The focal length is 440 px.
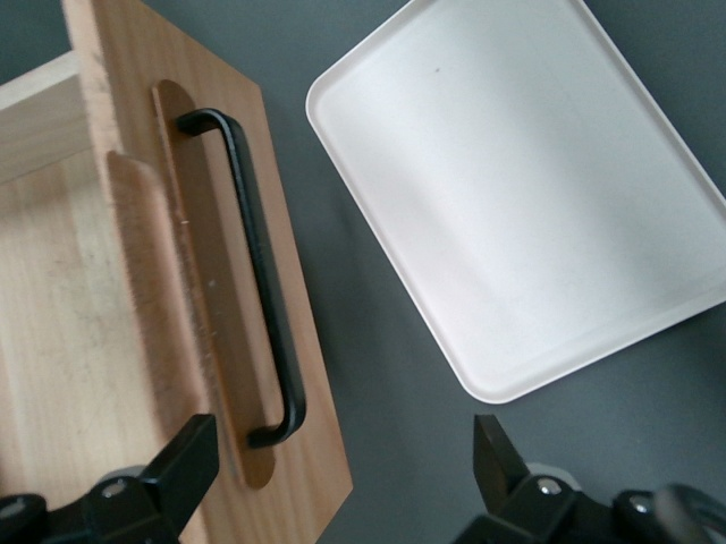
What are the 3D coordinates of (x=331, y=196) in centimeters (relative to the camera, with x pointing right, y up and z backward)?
(-4.0, 8.3, -47.9)

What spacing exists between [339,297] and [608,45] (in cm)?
35.1

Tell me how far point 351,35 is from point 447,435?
0.43 metres

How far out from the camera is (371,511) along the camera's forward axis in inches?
18.89

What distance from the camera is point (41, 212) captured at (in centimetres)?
32.1

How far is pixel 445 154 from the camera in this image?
43.8 cm

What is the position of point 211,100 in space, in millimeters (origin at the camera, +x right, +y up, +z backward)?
(-88, 97, -245)

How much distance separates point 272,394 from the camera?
22.1 cm

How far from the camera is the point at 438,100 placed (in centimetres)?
43.8

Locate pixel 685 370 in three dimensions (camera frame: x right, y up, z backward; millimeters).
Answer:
(278, -85, -379)

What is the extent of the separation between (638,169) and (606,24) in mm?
134

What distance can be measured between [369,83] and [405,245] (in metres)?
0.18

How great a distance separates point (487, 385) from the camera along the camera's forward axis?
434 mm

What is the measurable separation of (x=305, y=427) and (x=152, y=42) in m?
0.22

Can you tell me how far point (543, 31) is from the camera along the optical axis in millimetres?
404

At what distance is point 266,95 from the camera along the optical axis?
0.50 m

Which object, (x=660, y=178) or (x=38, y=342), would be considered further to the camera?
(x=660, y=178)

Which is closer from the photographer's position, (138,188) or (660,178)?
(138,188)

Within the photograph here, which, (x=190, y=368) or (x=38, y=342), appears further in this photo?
(x=38, y=342)

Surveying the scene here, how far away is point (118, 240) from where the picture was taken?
175 mm

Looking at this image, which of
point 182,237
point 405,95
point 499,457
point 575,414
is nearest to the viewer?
point 499,457

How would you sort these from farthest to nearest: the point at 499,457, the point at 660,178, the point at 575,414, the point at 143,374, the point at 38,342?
the point at 575,414 → the point at 660,178 → the point at 38,342 → the point at 143,374 → the point at 499,457

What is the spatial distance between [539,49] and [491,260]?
202 millimetres
